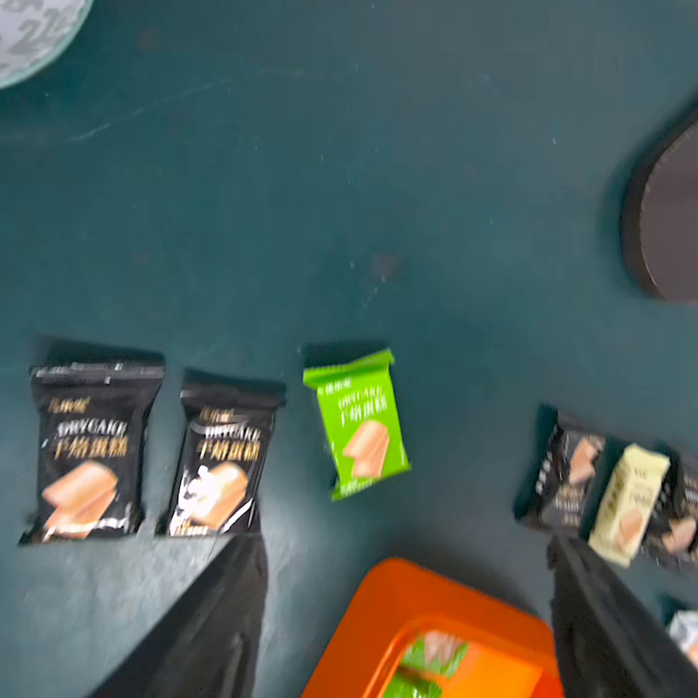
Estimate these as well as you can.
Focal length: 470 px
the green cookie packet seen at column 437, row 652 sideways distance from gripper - 1.8 centimeters to the right
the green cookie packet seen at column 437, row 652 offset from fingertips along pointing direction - 10.9 centimeters
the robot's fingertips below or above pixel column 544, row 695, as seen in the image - above
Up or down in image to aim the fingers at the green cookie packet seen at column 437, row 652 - down
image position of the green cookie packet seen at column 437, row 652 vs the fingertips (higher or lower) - lower
